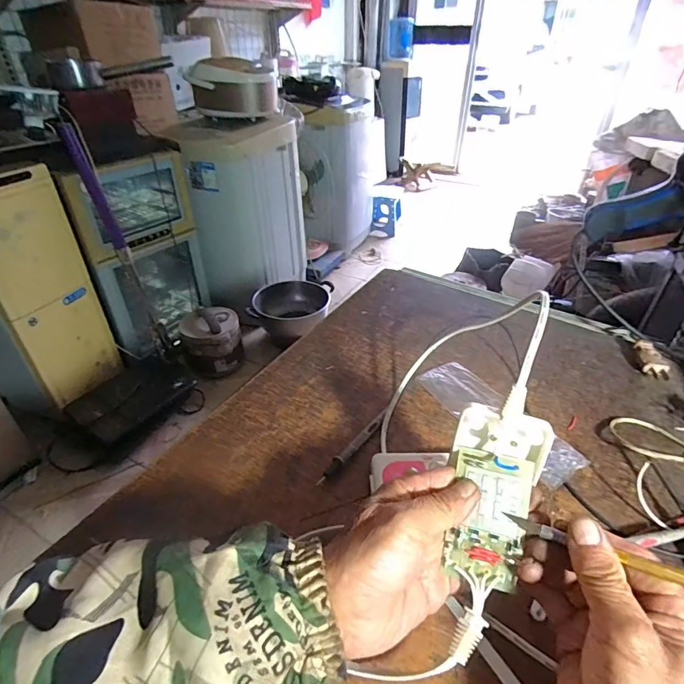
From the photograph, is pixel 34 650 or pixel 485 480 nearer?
pixel 34 650

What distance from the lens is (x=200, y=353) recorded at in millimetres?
1532

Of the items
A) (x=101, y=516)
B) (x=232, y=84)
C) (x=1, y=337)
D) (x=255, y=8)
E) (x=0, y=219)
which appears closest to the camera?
(x=101, y=516)

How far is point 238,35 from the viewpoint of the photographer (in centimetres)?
228.8

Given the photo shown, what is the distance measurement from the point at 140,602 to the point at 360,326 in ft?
1.314

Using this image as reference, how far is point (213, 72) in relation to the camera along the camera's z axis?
61.22 inches

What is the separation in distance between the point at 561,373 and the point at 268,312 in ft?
4.849

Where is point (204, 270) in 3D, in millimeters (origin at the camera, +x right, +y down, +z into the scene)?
(-542, -280, 1688)

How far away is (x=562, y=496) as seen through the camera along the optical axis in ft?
1.273

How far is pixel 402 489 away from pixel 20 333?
49.96 inches

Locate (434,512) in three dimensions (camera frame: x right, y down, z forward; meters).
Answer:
(0.057, 0.106, 0.266)

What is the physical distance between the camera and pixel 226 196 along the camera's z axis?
1.590m

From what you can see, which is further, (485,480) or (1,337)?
(1,337)

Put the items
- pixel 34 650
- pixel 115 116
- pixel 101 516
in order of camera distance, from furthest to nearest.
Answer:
pixel 115 116 > pixel 101 516 > pixel 34 650

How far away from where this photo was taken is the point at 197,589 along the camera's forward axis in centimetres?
23.3

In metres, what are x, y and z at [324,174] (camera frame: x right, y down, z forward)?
(-0.091, -0.856, 2.193)

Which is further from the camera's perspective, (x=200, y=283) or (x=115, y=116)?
(x=200, y=283)

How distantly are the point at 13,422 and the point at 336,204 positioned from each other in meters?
1.729

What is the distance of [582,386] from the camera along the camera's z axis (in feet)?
1.670

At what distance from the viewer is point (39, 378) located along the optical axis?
1249mm

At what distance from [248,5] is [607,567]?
285.4 centimetres

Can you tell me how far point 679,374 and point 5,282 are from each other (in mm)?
1364

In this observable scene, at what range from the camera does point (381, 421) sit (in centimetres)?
44.1
